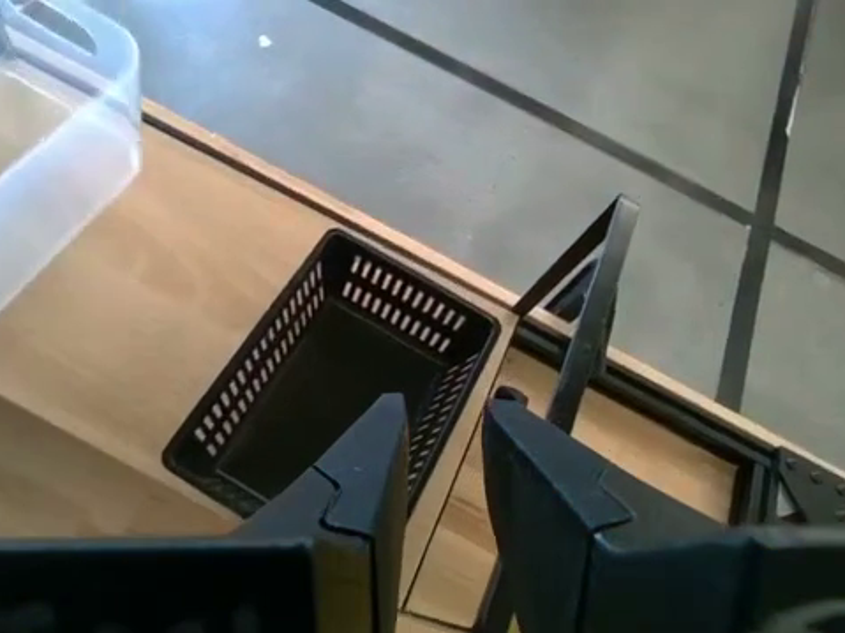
Input: How much further along its pointing direction must the tool tip go to reach the level of the black basket at (366, 334)?
A: 243mm
B: 402mm
Output: A: 243mm
Input: You're trying to reach the black basket at (366, 334). Move left or right?
A: right
B: left
Output: B: left
